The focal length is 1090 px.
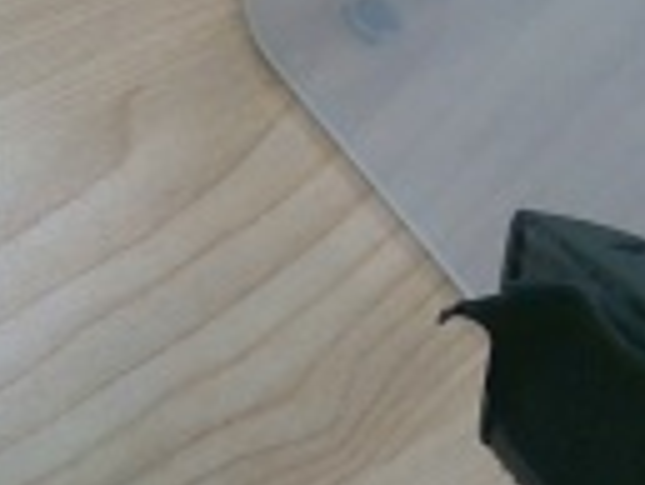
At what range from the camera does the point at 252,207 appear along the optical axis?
21.0 centimetres

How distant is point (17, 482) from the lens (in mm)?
169

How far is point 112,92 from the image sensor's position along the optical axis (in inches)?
8.34

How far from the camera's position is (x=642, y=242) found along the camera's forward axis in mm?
105

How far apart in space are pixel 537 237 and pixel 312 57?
0.381ft

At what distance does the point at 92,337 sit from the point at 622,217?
0.09 meters

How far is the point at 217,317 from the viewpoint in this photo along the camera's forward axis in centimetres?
19.6

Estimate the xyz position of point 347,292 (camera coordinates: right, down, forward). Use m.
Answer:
(0.004, 0.010, 0.208)

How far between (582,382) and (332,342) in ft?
0.35

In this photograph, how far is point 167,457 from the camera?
181 mm

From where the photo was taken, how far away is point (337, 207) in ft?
0.71

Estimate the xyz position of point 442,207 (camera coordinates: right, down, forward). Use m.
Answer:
(0.021, -0.006, 0.209)

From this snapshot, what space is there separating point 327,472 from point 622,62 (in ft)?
0.26

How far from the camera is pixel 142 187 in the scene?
204 mm

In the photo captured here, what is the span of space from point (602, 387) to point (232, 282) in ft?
0.37

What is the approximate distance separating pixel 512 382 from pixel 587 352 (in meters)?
0.01

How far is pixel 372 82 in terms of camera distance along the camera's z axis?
0.679ft

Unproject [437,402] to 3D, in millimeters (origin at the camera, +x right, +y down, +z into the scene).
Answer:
(20, 29, 203)
